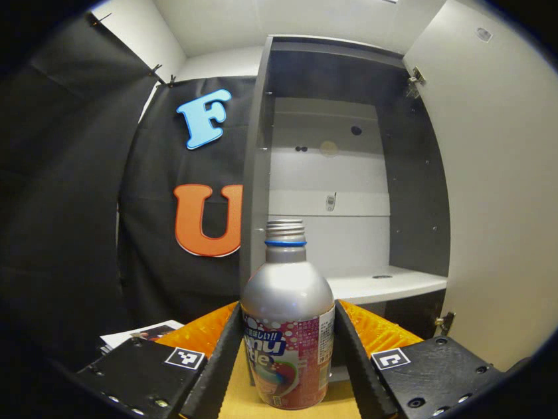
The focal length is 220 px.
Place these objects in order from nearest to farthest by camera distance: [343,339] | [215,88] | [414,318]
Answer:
[343,339] < [414,318] < [215,88]

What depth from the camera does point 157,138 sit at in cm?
76.0

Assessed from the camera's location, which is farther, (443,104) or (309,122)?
(309,122)

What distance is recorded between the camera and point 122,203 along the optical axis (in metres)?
0.69

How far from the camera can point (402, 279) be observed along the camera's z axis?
13.35 inches

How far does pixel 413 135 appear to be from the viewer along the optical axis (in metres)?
0.39

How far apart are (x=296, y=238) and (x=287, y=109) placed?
618 mm

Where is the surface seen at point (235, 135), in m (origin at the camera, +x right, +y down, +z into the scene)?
(-0.179, -0.336, 0.796)

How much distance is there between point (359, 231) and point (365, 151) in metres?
0.27

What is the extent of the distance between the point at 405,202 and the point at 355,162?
0.652 feet

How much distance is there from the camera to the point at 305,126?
59.2cm

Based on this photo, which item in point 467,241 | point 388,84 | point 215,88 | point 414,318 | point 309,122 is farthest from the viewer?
point 215,88

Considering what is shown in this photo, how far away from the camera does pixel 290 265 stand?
4.39 inches

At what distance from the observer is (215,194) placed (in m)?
0.73

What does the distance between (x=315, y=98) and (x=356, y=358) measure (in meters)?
0.72

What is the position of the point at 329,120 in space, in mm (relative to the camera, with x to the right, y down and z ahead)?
(154, -315, 596)

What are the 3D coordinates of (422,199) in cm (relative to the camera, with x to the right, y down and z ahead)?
(30.5, -2.4, 37.8)

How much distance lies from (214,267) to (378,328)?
26.13 inches

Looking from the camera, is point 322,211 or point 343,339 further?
point 322,211

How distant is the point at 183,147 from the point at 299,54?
60.3 cm

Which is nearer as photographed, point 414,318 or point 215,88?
point 414,318

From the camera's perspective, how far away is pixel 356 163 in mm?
568

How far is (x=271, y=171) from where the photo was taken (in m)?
0.56
